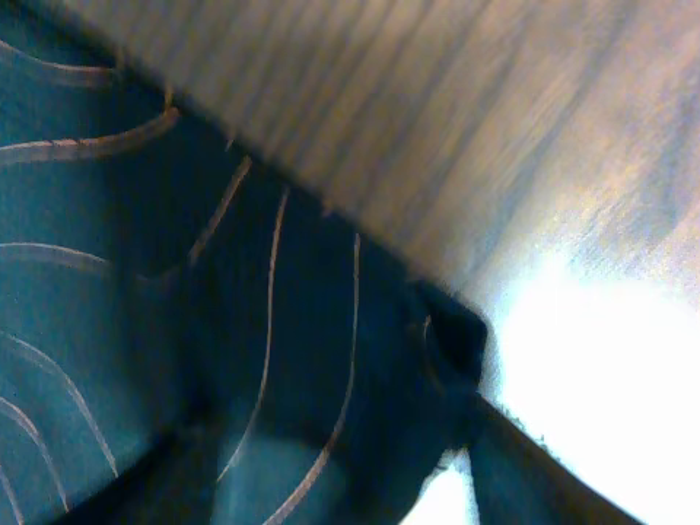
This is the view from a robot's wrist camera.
**Find the depth of point 16,352. (Unit: centimetres)**
approximately 10.1 cm

**depth of point 648,290
(Unit: centimetres)**
approximately 8.7 cm

**I want to know how far point 241,161 is from the camera. (Unit: centimetres)**
approximately 8.8 cm

**If I'm looking through this camera, how far away is point 435,105? (Unit: centimetres)**
approximately 8.4 cm

**Are the camera and point 674,395 separated by more than 4 cm? (Y/N)**
Y

**distance from camera to point 401,76? (Unit: centimetres)**
approximately 8.3 cm

